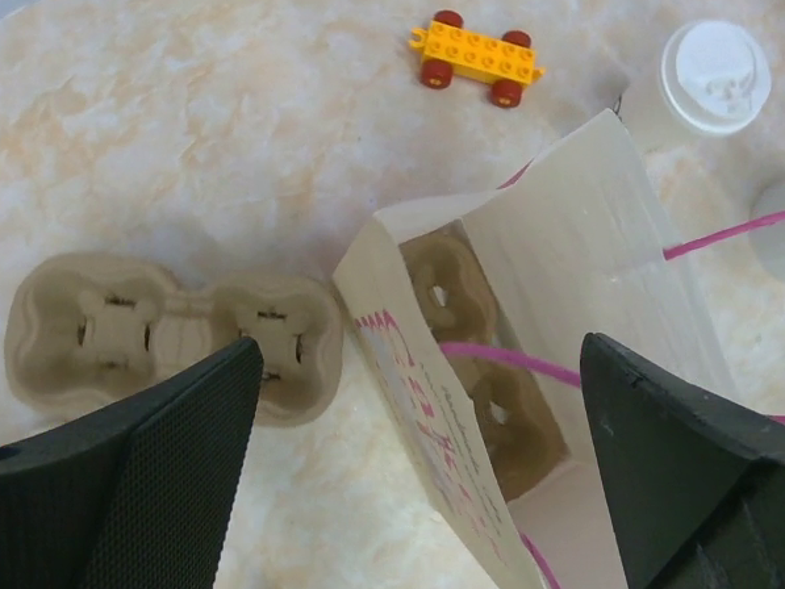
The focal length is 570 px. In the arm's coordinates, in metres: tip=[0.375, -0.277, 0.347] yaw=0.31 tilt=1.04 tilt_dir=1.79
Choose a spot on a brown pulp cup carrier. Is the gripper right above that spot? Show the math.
Brown pulp cup carrier: pixel (111, 328)
Spot straight below the gripper: (360, 360)
Error right in the image: about -0.182 m
Error up in the image: about 0.022 m
Image right, in the arm's axes = (cos(yaw), sin(yaw)) = (cos(0.31), sin(0.31)) = (0.952, 0.305)
Image up, in the arm's axes = (-sin(yaw), cos(yaw)) = (-0.305, 0.952)
Move = error right * image right + error up * image up = -0.182 * (0.952, 0.305) + 0.022 * (-0.305, 0.952) = (-0.180, -0.035) m
New position = tip + move = (0.375, -0.277) + (-0.180, -0.035) = (0.195, -0.312) m
Length of the move = sqrt((-0.180)^2 + (-0.035)^2) = 0.183 m
Lined up (within 0.02 m)? 0.183 >= 0.02, so no
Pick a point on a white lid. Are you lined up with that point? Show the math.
White lid: pixel (715, 61)
Spot straight below the gripper: (360, 360)
Error right in the image: about 0.253 m
Error up in the image: about 0.220 m
Image right, in the arm's axes = (cos(yaw), sin(yaw)) = (cos(0.31), sin(0.31)) = (0.952, 0.305)
Image up, in the arm's axes = (-sin(yaw), cos(yaw)) = (-0.305, 0.952)
Move = error right * image right + error up * image up = 0.253 * (0.952, 0.305) + 0.220 * (-0.305, 0.952) = (0.174, 0.287) m
New position = tip + move = (0.375, -0.277) + (0.174, 0.287) = (0.549, 0.010) m
Length of the move = sqrt(0.174^2 + 0.287^2) = 0.336 m
Lined up (within 0.02 m)? 0.336 >= 0.02, so no
